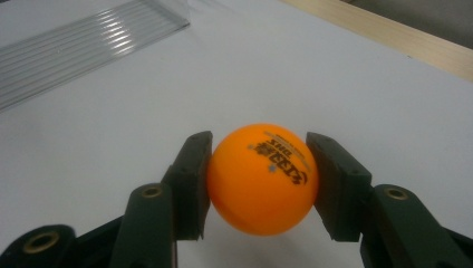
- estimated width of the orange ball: 0.034 m.
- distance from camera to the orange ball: 0.067 m.
